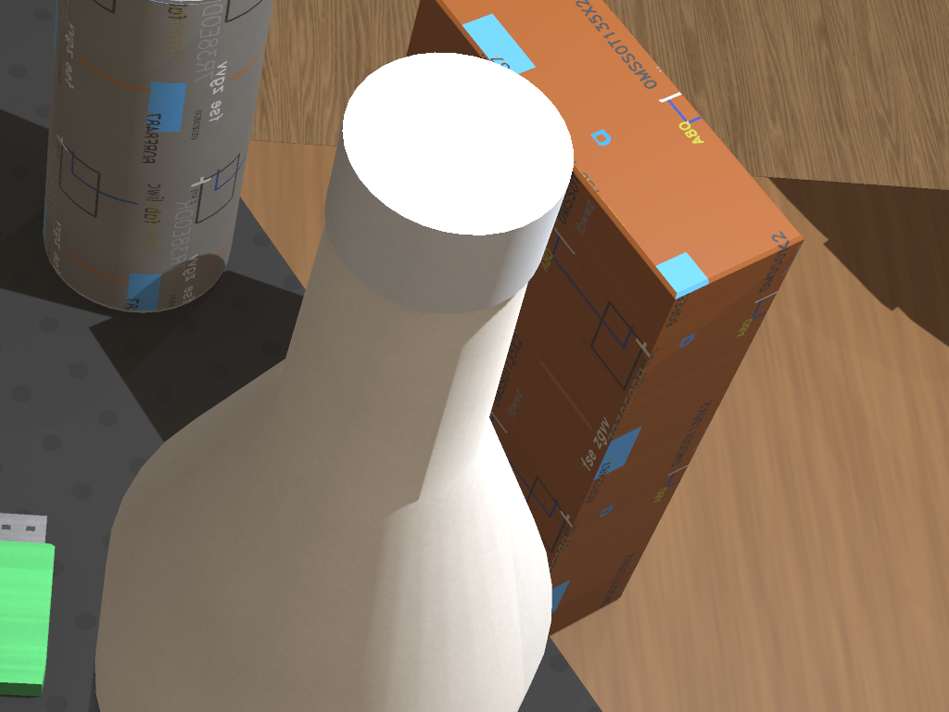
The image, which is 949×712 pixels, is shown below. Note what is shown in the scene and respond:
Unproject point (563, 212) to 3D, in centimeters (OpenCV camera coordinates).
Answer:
(1.9, -3.1, 48.1)

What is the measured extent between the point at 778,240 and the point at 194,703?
7.01 inches

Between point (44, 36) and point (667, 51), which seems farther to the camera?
point (667, 51)

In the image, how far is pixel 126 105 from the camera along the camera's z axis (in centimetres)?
55.0

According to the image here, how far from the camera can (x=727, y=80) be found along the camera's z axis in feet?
5.625

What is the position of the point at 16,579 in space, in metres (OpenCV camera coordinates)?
(-0.116, 0.057, 0.563)

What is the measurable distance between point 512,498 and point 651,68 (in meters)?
0.165

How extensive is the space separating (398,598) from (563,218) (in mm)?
161

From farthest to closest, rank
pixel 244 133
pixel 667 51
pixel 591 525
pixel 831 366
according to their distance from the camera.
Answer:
pixel 667 51
pixel 831 366
pixel 244 133
pixel 591 525

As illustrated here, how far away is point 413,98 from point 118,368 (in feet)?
1.119

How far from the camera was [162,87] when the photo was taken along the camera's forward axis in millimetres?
543

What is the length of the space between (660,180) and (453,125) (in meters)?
0.193

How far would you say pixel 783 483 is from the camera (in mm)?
635

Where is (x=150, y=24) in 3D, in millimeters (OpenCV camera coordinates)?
(-76, -78, 525)

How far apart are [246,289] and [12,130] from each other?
0.282 feet

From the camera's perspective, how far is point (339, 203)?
0.286 metres

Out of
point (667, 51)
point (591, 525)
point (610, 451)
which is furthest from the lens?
point (667, 51)

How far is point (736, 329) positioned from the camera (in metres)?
0.492

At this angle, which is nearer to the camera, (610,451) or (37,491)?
(610,451)

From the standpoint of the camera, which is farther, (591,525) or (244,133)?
(244,133)

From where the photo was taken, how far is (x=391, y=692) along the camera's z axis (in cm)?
34.7

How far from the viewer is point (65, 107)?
56.7 cm

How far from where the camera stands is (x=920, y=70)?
5.778 ft
